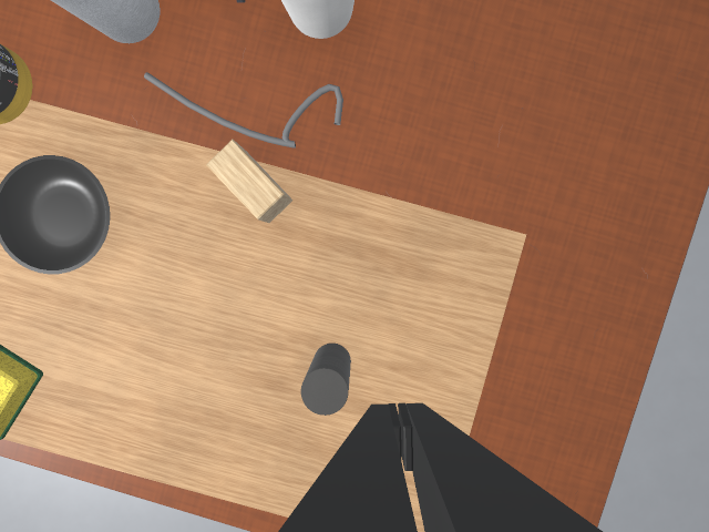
[INFO] the bowl @ (52, 214) distance from viewpoint: 35.7 centimetres
[INFO] d_depth(the spot at (568, 32), the cylinder @ (327, 380)): 6.9 centimetres
[INFO] farther item, the block @ (249, 182) vs the spot at (698, 366): the spot at (698, 366)
